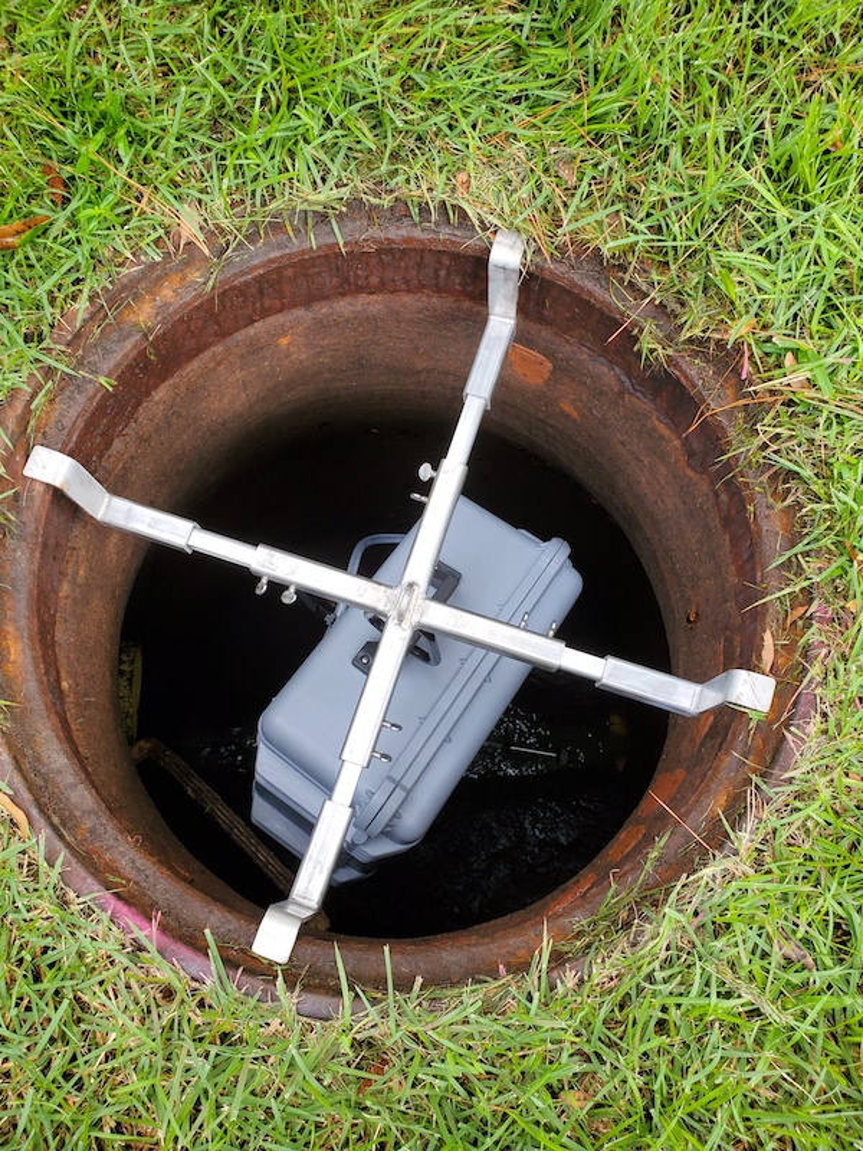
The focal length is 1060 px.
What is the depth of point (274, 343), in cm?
89.1
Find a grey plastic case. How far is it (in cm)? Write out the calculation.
Pixel: (416, 704)
Edges: (284, 845), (551, 540)
Size in the image = sqrt((551 - 284)^2 + (845 - 540)^2) = 405 px
Physical size ≈ 34.9 cm
Distance from the camera = focal length * physical size / size in the image = 1060 * 34.9 / 405 = 91.3 cm
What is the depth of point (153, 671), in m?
1.191
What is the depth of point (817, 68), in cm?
80.6
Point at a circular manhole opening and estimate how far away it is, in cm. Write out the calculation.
Pixel: (265, 643)
Edges: (153, 548), (632, 807)
Size in the image = sqrt((632 - 153)^2 + (807 - 548)^2) = 545 px
Physical size ≈ 62.2 cm
Distance from the camera = focal length * physical size / size in the image = 1060 * 62.2 / 545 = 121.0 cm
